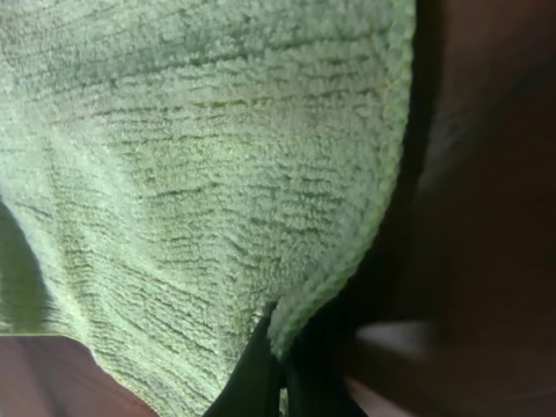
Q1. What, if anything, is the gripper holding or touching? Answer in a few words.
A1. The edge of a green towel

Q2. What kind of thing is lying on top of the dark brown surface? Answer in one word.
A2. Cloth

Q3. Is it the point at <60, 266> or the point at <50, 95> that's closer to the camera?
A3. the point at <50, 95>

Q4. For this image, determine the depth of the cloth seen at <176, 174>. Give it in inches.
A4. 4.0 inches

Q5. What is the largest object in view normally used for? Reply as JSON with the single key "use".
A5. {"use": "wiping or drying"}

